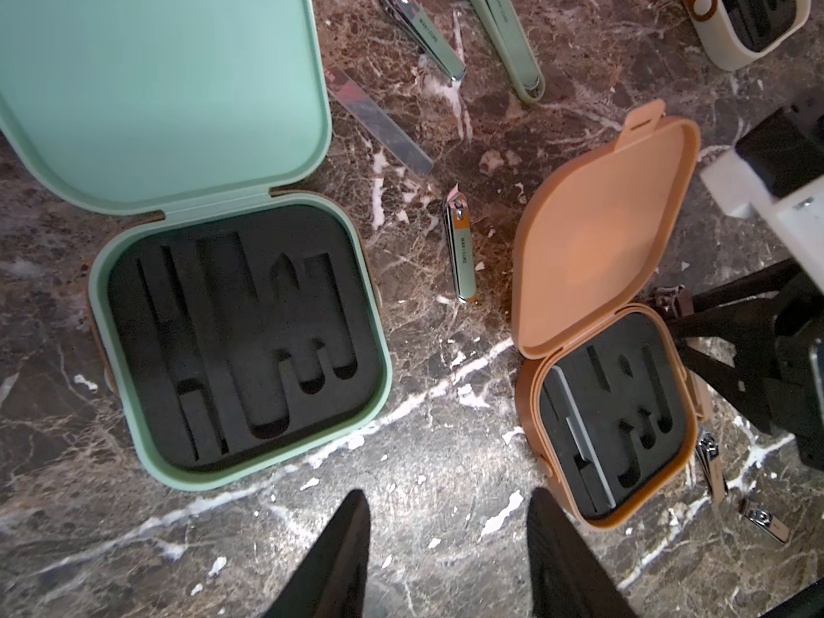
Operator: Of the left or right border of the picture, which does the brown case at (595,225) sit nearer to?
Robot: right
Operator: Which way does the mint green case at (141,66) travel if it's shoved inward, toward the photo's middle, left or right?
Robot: right
